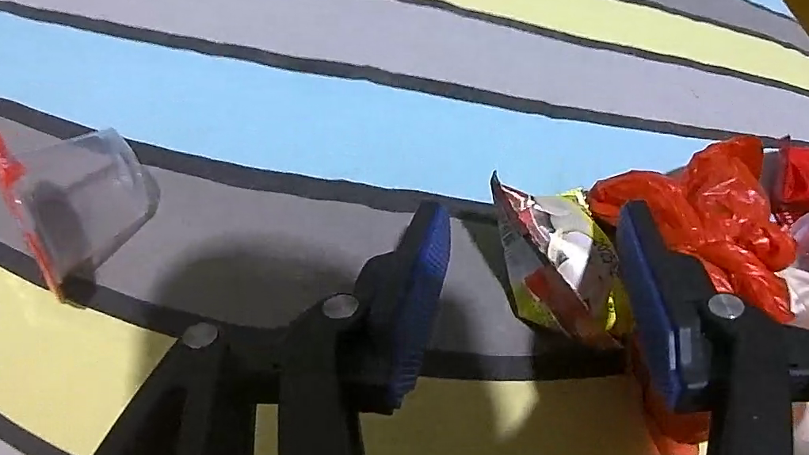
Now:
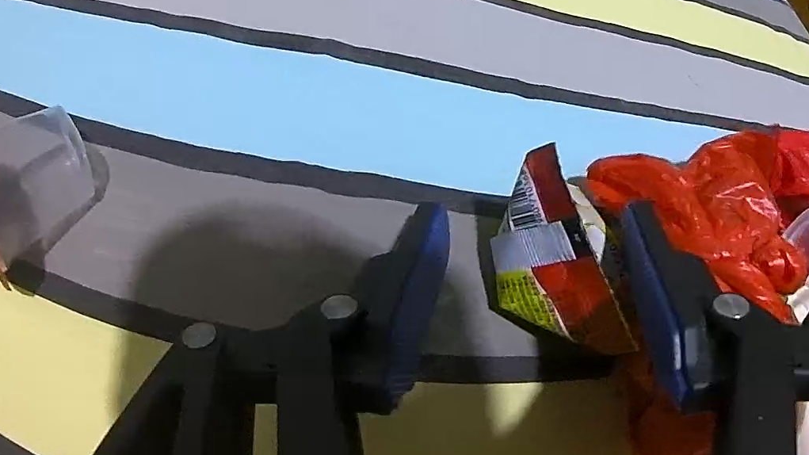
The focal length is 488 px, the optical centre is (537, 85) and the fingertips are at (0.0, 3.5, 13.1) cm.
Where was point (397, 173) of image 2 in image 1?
[433, 190]
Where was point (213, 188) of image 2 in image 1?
[262, 205]
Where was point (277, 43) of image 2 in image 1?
[318, 70]
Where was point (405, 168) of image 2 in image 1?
[438, 184]
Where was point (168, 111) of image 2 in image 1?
[216, 134]
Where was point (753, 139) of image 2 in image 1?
[742, 144]
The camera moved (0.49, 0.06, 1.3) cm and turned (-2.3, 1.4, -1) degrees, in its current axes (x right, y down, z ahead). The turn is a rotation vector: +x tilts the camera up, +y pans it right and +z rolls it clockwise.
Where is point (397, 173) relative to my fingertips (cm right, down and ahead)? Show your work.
Match in image 1: (433, 190)
Lens distortion: too large to triangulate
Estimated depth ~ 14.0 cm
Right of the camera ~ -4.2 cm
Down from the camera ~ 2.6 cm
Offset = (right, down, depth) - fingertips = (-4.2, 2.6, 14.0) - (0.0, 3.5, 13.1) = (-4.2, -0.9, 0.9) cm
Would closing now pinch that exact spot? maybe
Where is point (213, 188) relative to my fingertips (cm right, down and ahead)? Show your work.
Match in image 1: (262, 205)
Lens distortion: too large to triangulate
Estimated depth ~ 11.2 cm
Right of the camera ~ -9.0 cm
Down from the camera ~ 2.9 cm
Offset = (right, down, depth) - fingertips = (-9.0, 2.9, 11.2) - (0.0, 3.5, 13.1) = (-9.0, -0.6, -1.9) cm
Would closing now pinch that exact spot? no
